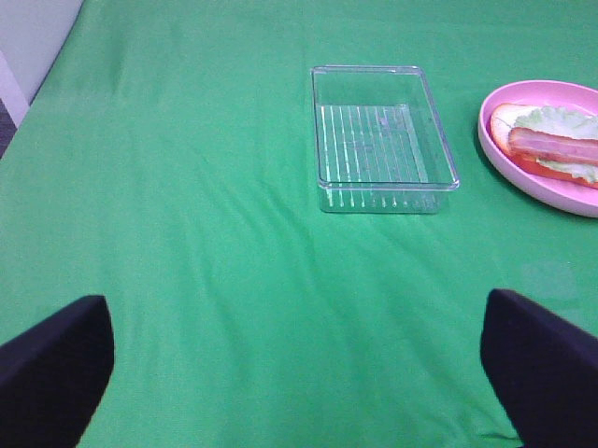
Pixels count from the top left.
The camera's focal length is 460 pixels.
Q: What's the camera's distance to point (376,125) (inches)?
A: 21.9 inches.
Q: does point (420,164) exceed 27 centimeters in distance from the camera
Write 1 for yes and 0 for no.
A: 1
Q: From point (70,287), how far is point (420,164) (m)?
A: 0.372 meters.
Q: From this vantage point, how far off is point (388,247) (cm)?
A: 44.3 centimeters.
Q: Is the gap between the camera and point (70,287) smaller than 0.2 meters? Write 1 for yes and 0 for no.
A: 0
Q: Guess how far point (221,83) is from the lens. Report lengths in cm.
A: 59.6 centimeters.
